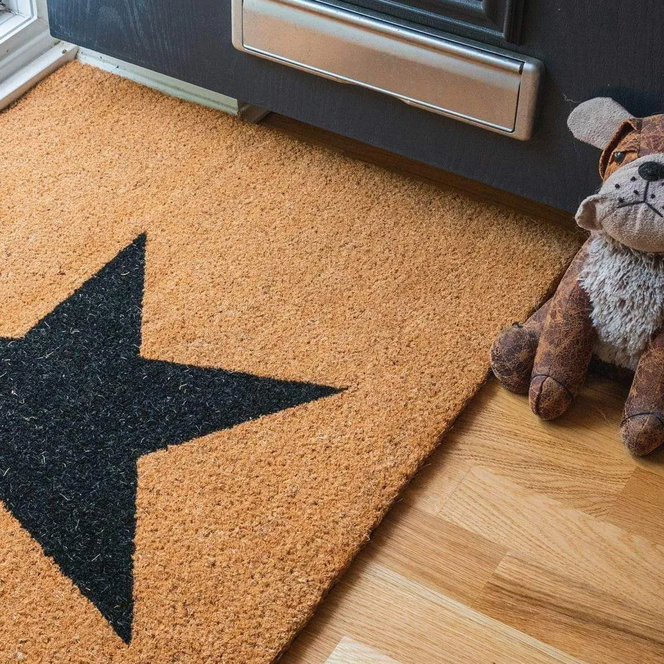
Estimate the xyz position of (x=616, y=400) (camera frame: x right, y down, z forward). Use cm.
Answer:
(32, 8, 141)

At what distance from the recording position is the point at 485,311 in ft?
4.90

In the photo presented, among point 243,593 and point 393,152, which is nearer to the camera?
point 243,593

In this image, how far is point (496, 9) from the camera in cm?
142

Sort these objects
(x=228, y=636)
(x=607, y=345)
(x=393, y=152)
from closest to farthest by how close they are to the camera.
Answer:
(x=228, y=636) < (x=607, y=345) < (x=393, y=152)

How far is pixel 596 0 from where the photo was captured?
53.9 inches

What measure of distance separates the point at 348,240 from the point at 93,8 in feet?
1.78

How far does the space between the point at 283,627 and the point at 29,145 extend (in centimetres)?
86

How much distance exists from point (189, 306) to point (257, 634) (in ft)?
1.50

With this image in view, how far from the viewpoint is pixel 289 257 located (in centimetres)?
155

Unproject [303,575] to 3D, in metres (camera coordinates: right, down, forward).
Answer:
(-0.03, 0.24, 1.21)

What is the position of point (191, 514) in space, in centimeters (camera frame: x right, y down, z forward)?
(-14, 19, 126)

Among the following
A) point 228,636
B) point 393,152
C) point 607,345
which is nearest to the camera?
point 228,636

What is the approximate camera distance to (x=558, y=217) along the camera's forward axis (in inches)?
64.6

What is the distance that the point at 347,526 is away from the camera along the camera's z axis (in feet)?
4.12

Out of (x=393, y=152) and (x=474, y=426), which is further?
(x=393, y=152)

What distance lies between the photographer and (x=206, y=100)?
1.80 m

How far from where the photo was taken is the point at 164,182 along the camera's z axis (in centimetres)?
166

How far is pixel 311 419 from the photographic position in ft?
4.45

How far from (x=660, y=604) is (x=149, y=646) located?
494 mm

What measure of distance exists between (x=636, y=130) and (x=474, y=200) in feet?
1.13

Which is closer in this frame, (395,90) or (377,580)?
(377,580)

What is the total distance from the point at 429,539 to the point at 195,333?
1.23 ft
